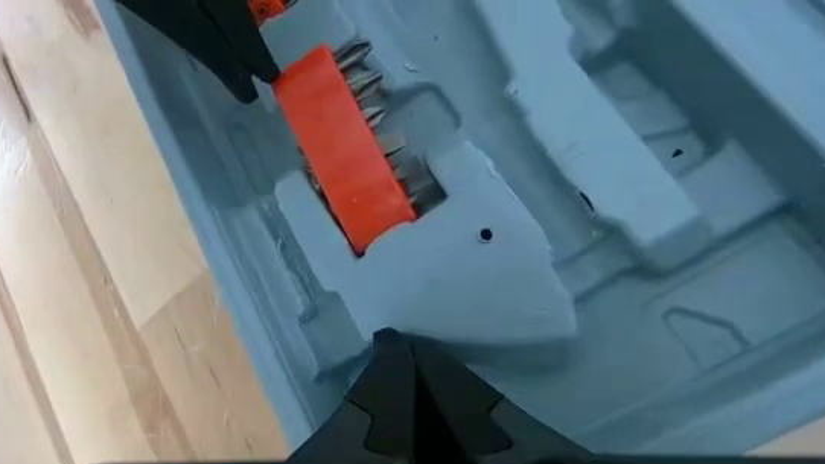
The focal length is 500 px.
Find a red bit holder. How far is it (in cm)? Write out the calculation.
Position in the image: (366, 197)
Endpoints: (311, 165), (372, 133)
Span in the image = sqrt((372 - 311)^2 + (165 - 133)^2) = 69 px
Actual span: about 1.6 cm
Depth = focal length * actual span / span in the image = 500 * 1.6 / 69 = 11.6 cm
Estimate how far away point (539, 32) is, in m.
0.105
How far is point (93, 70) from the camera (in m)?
0.186
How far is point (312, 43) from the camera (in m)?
0.124
